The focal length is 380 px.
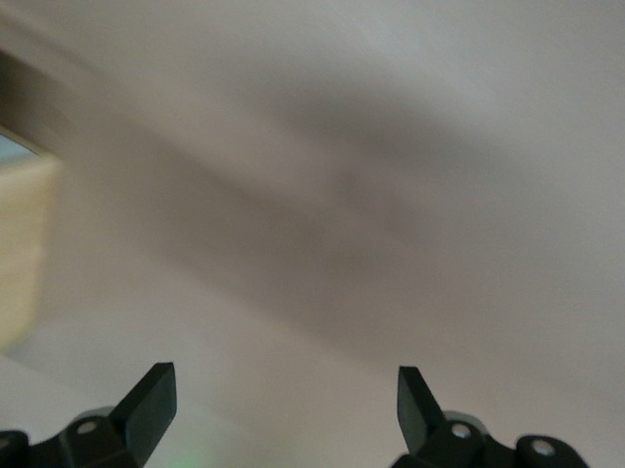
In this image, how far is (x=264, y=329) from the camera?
41.1cm

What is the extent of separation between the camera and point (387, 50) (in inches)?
11.16

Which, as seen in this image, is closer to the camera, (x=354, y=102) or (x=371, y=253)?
(x=354, y=102)

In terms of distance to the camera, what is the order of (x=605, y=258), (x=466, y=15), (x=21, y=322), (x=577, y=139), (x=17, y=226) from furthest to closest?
(x=21, y=322) > (x=17, y=226) > (x=605, y=258) > (x=577, y=139) > (x=466, y=15)

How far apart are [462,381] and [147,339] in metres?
0.360

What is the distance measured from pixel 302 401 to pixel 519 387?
0.239 metres

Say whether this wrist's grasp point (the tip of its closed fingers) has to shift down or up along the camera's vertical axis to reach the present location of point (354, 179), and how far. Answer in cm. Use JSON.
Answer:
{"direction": "up", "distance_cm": 10.8}

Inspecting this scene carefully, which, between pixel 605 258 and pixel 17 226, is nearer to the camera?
pixel 605 258

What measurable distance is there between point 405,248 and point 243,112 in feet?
0.613

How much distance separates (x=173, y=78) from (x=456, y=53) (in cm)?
22.7

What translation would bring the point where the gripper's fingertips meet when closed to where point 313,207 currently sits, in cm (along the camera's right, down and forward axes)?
(1.0, -8.6, 18.1)

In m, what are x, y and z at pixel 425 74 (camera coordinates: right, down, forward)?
(0.084, -0.123, 0.286)

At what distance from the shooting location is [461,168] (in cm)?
31.1

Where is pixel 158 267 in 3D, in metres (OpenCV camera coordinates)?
(-0.166, 0.034, 0.400)

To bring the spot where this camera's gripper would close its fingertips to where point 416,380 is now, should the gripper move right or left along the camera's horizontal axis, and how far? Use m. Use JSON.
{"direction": "right", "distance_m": 0.047}

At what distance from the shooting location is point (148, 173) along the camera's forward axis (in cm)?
35.6

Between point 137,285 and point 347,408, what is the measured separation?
0.913ft

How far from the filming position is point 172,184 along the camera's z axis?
14.07 inches

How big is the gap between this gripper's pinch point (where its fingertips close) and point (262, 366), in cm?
29.0

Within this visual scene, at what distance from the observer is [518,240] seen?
0.328 meters

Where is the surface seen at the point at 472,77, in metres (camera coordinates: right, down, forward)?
(0.118, -0.119, 0.282)

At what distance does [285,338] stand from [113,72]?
11.96 inches

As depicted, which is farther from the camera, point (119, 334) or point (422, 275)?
point (119, 334)

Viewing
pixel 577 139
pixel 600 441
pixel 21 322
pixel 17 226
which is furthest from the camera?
pixel 21 322

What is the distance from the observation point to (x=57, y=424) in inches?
21.49

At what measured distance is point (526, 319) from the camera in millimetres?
358

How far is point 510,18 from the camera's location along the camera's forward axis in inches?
10.37
